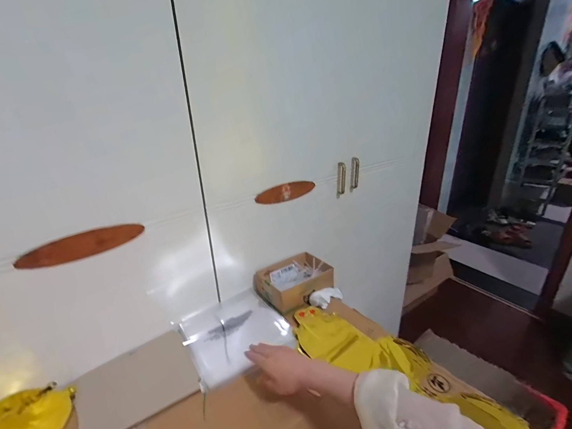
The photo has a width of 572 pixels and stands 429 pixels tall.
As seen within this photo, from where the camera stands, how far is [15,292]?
494 mm

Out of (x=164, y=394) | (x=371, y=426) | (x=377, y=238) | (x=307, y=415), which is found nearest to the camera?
(x=371, y=426)

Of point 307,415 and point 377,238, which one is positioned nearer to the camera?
point 307,415

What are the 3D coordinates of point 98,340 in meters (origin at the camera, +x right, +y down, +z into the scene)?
(-0.386, 0.260, 0.574)

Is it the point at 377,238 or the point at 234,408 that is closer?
the point at 234,408

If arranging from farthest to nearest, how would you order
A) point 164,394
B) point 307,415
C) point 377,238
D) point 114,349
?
1. point 377,238
2. point 114,349
3. point 164,394
4. point 307,415

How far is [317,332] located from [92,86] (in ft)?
2.422

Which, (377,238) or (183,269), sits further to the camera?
(377,238)

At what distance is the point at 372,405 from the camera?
14.68 inches

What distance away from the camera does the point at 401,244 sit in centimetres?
135.8

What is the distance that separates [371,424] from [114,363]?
1.724ft

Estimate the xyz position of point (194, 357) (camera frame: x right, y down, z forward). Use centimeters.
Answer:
(-19.6, 30.6, 59.8)

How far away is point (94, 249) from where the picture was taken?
52.4 centimetres

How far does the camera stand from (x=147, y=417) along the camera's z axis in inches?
19.19

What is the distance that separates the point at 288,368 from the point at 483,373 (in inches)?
30.55

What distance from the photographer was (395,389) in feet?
1.204

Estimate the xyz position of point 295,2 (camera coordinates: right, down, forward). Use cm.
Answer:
(1.7, -37.0, 48.9)

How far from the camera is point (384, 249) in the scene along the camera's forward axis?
141.6 cm

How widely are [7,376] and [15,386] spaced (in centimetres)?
2.8

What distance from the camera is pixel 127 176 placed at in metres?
0.648

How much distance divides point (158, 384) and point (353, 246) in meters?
1.116

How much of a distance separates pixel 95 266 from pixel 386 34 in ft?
2.241

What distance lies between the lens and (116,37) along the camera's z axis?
60.8cm
